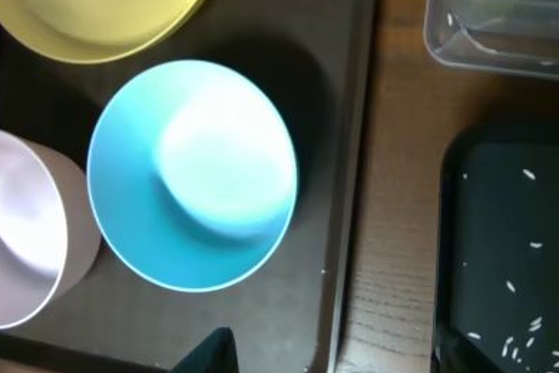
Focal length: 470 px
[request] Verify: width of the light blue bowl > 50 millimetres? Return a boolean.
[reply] true
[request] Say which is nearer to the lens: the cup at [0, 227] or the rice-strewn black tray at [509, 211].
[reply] the rice-strewn black tray
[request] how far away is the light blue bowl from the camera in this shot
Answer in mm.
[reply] 287 millimetres
